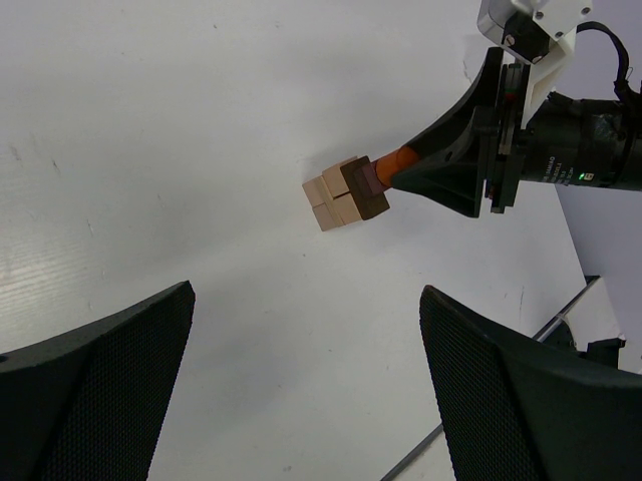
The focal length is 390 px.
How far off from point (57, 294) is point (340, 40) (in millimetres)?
448

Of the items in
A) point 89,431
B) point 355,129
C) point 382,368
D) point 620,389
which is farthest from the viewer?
point 355,129

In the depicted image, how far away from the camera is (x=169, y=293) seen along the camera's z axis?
0.129 metres

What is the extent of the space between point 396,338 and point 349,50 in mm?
390

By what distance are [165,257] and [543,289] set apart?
0.648m

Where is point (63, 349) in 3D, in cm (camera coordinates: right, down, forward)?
(-5.4, 2.3, 8.3)

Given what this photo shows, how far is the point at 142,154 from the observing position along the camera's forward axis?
1.209 feet

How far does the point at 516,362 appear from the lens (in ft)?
0.250

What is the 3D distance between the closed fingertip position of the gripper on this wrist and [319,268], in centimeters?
30.7

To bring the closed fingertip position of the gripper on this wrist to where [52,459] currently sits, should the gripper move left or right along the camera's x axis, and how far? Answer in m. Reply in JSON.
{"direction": "left", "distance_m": 0.045}

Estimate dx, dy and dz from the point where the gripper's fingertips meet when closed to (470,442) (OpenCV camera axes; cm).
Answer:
(4.3, 3.2, -5.3)

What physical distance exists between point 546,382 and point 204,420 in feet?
1.192

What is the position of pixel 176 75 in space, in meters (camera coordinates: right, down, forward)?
(-0.146, -0.170, 0.396)

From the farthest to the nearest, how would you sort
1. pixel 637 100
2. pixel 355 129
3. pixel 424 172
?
pixel 355 129, pixel 424 172, pixel 637 100

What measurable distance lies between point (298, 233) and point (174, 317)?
321 mm

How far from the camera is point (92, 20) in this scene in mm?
361

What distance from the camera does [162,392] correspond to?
121 mm

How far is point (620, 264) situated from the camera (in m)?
0.780

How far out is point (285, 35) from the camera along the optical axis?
47.7cm

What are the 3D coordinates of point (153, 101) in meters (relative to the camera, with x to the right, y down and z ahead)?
(-0.162, -0.138, 0.381)

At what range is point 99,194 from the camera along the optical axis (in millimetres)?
344

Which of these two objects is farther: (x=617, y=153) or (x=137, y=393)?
(x=617, y=153)

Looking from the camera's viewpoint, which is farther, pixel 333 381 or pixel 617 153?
pixel 333 381

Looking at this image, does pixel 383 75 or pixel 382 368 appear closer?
pixel 382 368

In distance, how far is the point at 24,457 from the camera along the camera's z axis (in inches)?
2.69

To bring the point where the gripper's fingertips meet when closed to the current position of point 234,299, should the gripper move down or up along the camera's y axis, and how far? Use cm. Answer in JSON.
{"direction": "down", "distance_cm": 3.9}

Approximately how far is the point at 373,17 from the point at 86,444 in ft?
2.041
